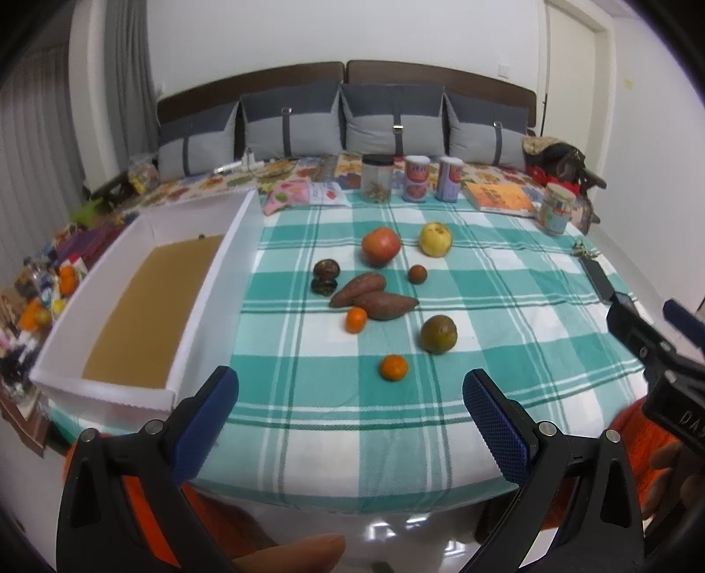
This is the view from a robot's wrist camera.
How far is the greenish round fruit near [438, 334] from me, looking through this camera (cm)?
I'd estimate 31 cm.

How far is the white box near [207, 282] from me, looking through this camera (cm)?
I'd estimate 30 cm.

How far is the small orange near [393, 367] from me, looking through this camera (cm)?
I'd estimate 30 cm.

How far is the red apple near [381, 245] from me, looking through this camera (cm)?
I'd estimate 44 cm.

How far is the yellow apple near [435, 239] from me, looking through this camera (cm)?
I'd estimate 47 cm.

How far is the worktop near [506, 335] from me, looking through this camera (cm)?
I'd estimate 35 cm.

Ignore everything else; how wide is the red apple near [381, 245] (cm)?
It measures about 7 cm.

